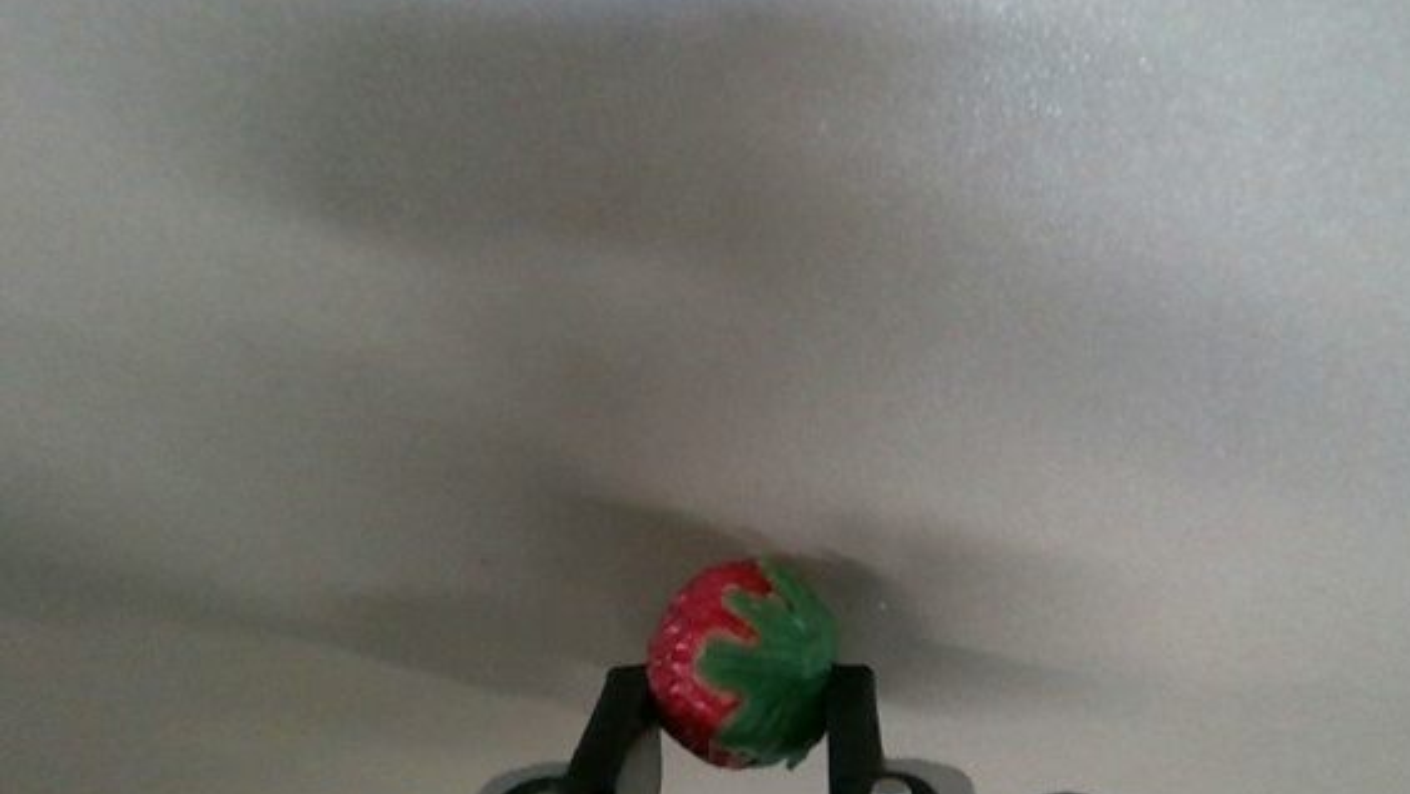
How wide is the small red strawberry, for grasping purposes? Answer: Approximately 1.1 inches
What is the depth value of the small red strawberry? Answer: Approximately 5.5 inches
